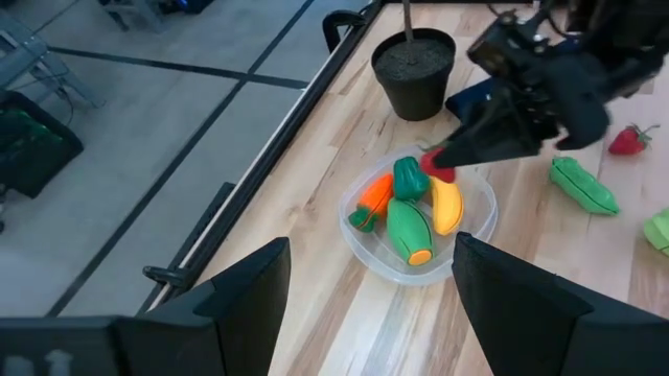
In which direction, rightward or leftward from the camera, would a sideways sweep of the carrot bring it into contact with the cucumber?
rightward

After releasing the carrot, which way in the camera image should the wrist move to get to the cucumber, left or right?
right

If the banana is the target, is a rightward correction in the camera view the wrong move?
no

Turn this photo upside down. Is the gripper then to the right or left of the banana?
right

